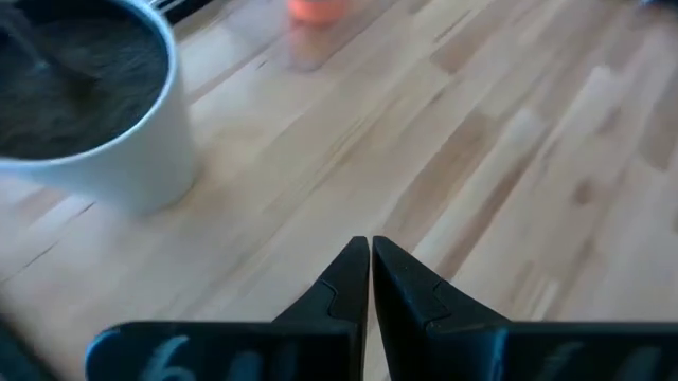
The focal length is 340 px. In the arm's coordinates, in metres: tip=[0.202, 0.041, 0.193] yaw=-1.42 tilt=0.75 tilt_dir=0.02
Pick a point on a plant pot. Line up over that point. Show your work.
Plant pot: at (135, 173)
Spot straight below the gripper: (325, 305)
Offset right in the picture: about -0.133 m
Offset up in the picture: about 0.074 m
Picture right, in the arm's axes = (cos(yaw), sin(yaw)) = (cos(-1.42), sin(-1.42)) = (0.150, -0.989)
Picture up, in the arm's axes = (-sin(yaw), cos(yaw)) = (0.989, 0.150)
Move = offset right * picture right + offset up * picture up = -0.133 * (0.150, -0.989) + 0.074 * (0.989, 0.150) = (0.053, 0.143) m
Goal = tip + move = (0.202, 0.041) + (0.053, 0.143) = (0.255, 0.184) m
Length of the move = sqrt(0.053^2 + 0.143^2) = 0.153 m
Lined up before moving (within 0.02 m)? 0.153 >= 0.02, so no
